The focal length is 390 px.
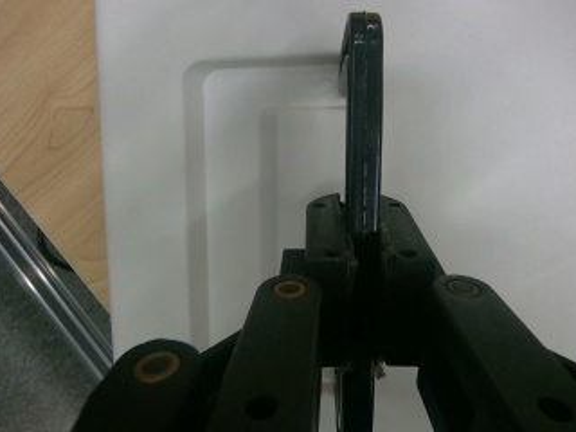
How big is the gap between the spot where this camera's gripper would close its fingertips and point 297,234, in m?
0.068

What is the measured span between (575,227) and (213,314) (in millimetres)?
166

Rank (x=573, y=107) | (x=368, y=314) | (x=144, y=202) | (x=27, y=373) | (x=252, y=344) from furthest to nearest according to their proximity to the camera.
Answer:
(x=27, y=373) → (x=144, y=202) → (x=573, y=107) → (x=368, y=314) → (x=252, y=344)

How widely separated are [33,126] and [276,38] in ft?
0.423

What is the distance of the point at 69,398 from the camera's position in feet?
3.270

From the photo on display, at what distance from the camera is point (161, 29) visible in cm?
17.4

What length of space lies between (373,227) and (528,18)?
0.121 metres

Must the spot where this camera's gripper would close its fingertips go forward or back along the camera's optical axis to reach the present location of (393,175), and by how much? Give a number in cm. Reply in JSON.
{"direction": "forward", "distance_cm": 5.2}

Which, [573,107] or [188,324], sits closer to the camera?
[573,107]

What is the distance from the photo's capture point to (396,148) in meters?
0.163

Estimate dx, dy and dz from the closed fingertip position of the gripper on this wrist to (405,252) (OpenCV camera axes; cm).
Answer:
(0.7, 0.0, -3.3)

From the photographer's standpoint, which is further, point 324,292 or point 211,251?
point 211,251

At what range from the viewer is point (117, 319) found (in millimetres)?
197

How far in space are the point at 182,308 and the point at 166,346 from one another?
13.3cm

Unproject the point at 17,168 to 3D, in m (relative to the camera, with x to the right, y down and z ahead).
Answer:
(-0.136, -0.024, 0.206)

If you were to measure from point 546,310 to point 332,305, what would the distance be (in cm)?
13.3

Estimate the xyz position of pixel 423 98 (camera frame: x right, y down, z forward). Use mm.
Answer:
(56, -49, 158)

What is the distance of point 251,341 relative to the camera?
0.061m

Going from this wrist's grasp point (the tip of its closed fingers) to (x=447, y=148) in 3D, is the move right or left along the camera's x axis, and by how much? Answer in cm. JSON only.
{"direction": "right", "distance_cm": 4.9}

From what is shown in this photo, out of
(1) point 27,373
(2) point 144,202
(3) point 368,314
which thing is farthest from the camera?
(1) point 27,373

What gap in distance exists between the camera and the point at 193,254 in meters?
0.187

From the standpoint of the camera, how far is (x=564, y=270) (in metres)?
0.157

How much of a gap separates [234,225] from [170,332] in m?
0.061

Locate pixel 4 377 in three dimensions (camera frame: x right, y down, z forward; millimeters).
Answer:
(-703, 402, 1020)

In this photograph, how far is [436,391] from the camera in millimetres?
70

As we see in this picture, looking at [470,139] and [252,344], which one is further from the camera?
[470,139]

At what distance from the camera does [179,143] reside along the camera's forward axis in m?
0.180
